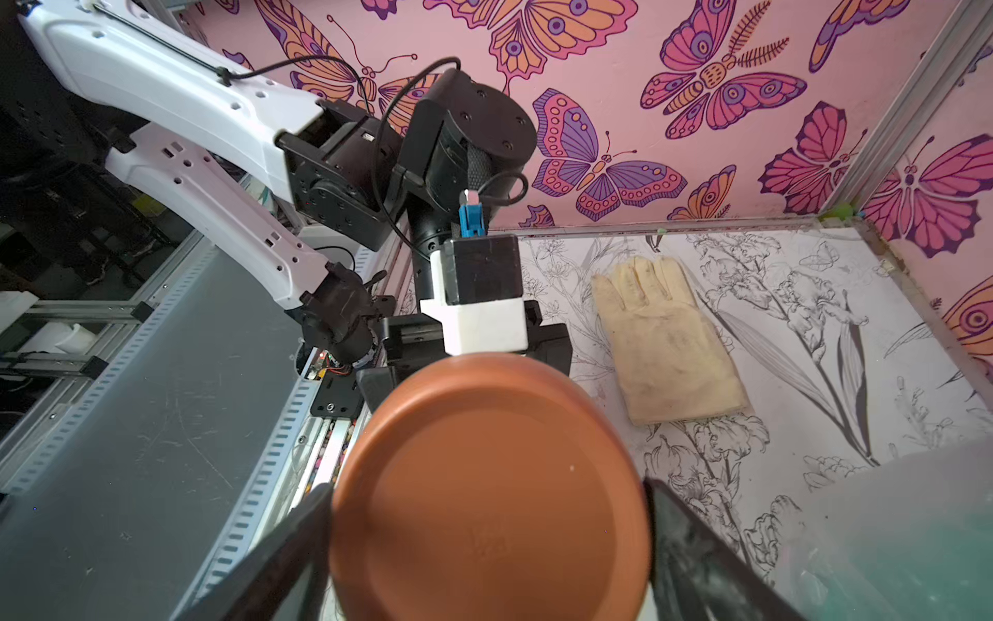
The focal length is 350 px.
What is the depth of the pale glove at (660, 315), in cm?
48.7
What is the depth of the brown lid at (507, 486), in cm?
8.1
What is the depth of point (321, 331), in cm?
43.0
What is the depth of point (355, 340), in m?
0.48
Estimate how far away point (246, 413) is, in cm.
50.5
